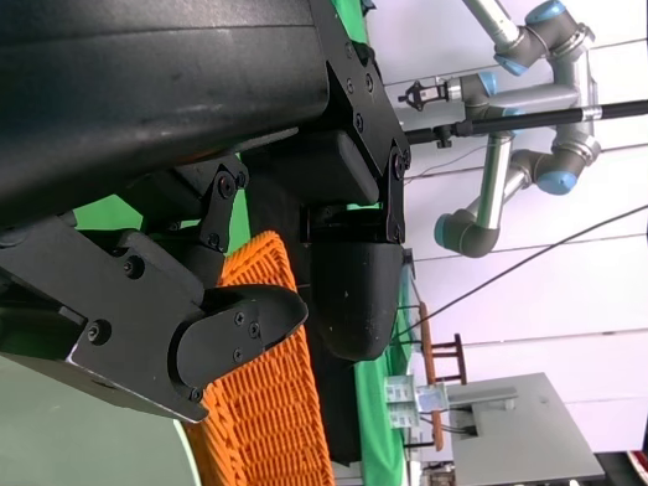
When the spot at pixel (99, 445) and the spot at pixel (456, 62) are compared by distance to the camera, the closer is the spot at pixel (99, 445).
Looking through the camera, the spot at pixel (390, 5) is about 1.8 metres away.
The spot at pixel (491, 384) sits 1.5 metres from the camera.
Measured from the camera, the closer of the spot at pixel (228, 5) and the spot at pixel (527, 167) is the spot at pixel (228, 5).
